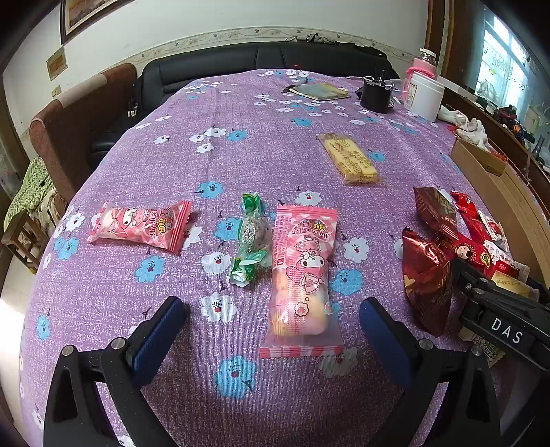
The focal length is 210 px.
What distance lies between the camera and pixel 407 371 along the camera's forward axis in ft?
0.17

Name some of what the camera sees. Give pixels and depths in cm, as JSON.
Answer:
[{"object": "purple flowered tablecloth", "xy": [172, 165], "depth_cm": 19.2}, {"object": "long pink cartoon-printed snack packet", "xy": [303, 271], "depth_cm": 10.5}]

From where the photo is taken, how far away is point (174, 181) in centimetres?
17.7

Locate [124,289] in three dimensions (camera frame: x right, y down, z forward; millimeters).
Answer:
(-98, 35, 113)

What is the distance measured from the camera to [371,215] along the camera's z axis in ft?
0.51

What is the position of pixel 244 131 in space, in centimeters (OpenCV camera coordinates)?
(-3.3, -12.7, 23.0)

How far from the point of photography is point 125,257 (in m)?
0.13

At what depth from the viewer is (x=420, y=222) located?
151mm

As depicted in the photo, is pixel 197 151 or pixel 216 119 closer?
pixel 197 151

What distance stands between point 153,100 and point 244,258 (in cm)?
151.1

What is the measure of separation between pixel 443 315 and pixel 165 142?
0.31m

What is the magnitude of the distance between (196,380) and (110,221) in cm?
12.8

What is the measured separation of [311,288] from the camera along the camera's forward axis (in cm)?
10.0

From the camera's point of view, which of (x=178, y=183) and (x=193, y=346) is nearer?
(x=193, y=346)

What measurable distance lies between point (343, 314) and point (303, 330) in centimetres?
3.1

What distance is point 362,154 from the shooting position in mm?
193

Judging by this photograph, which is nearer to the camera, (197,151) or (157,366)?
(157,366)

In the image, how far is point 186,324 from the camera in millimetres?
105
